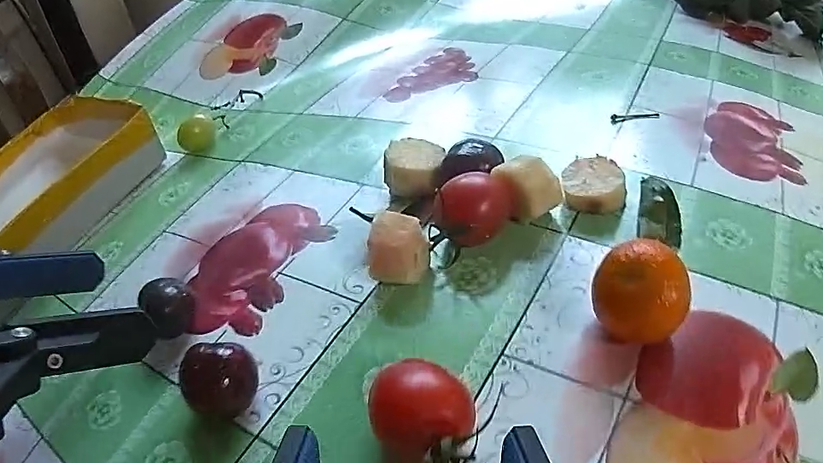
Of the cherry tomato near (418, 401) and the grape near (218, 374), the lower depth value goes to the cherry tomato.
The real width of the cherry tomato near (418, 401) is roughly 3.0 cm.
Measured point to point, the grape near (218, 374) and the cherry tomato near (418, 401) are 7.4 cm apart.
